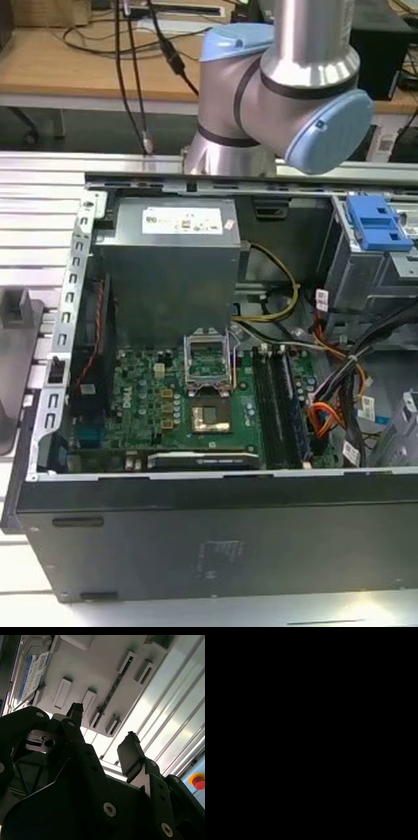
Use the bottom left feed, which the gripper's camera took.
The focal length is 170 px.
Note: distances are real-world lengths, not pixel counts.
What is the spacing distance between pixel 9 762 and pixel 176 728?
0.360 metres

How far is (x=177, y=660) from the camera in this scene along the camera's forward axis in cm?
29.9

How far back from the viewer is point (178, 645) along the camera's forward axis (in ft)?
0.945

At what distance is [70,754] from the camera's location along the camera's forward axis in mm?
89

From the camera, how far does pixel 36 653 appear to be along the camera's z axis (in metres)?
0.186

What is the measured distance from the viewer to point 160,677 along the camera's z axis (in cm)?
31.2

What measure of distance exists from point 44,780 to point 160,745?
4.129 feet

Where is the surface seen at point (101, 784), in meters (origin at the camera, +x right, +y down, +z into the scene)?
(-0.001, 0.020, 0.072)

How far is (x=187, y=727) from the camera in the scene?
0.367 meters

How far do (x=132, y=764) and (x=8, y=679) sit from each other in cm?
13.2

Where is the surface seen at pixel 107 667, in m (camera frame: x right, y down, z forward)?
(0.008, -0.119, 0.288)

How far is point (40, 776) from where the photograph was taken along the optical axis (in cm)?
131.8

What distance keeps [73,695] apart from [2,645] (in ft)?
0.569

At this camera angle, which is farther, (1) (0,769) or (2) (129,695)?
(2) (129,695)

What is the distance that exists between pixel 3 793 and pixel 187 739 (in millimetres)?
391

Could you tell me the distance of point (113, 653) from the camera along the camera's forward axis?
10.92 inches

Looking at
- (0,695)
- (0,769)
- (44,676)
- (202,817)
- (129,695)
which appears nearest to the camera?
(0,769)

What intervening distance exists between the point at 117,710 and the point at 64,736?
0.238 metres

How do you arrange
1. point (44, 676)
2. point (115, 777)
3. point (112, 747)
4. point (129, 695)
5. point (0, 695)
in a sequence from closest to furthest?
point (0, 695), point (44, 676), point (129, 695), point (112, 747), point (115, 777)

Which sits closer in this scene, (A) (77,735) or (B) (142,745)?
(A) (77,735)

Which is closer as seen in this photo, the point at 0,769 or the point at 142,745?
the point at 0,769

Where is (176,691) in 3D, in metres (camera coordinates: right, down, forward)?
(0.140, -0.088, 0.327)

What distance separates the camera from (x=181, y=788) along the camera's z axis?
0.356 feet
